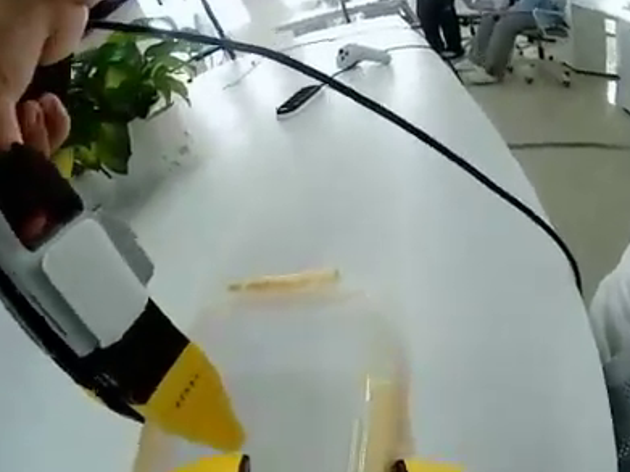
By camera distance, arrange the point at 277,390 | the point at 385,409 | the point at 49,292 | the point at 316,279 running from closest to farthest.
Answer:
the point at 49,292, the point at 385,409, the point at 277,390, the point at 316,279

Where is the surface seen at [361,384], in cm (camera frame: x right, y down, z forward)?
(2.9, 8.9, 19.2)

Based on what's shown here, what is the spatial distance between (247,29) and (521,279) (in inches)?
162.42

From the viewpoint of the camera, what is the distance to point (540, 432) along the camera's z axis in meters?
0.132

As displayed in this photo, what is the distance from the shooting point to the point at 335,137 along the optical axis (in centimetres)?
45.3

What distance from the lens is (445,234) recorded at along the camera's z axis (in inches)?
10.31

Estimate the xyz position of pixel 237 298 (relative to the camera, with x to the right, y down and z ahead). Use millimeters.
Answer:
(-67, 52, 284)

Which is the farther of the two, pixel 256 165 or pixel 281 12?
pixel 281 12

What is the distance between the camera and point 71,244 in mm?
65

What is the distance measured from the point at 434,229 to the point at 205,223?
0.870 ft

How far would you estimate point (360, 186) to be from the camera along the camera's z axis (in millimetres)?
347

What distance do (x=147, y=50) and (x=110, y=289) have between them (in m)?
0.566

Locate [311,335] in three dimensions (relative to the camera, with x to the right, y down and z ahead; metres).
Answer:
(-0.002, 0.070, 0.232)

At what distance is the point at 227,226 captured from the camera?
37.7 cm

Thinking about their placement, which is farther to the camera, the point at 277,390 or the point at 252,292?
the point at 252,292

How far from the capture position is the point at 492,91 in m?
2.362

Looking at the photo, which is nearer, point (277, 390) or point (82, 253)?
point (82, 253)

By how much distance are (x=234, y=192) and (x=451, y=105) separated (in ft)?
1.063

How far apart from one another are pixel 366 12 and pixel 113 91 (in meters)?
2.955

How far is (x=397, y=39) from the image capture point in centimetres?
90.0

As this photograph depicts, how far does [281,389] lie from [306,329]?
0.156 feet

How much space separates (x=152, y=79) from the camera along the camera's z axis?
497 mm

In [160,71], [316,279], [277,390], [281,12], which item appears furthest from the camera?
[281,12]
